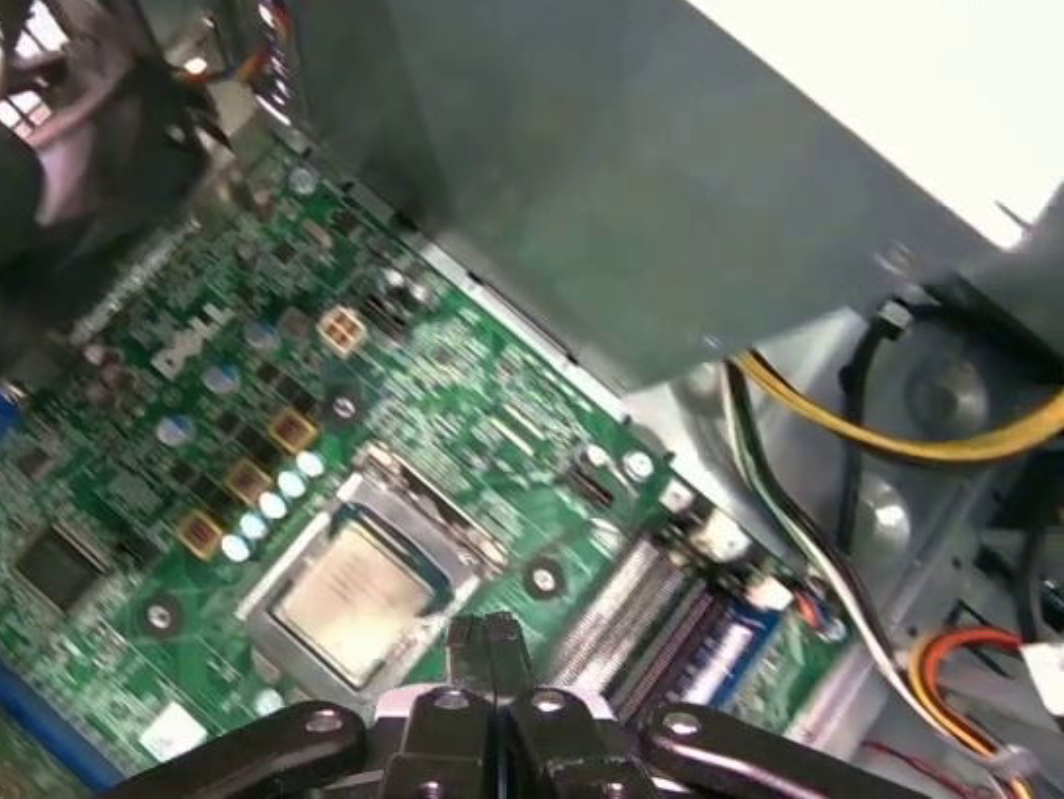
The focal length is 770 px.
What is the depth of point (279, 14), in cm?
18.2
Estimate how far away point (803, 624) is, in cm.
22.3
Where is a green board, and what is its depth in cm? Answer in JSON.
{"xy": [125, 449], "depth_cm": 21.6}
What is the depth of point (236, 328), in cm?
22.6
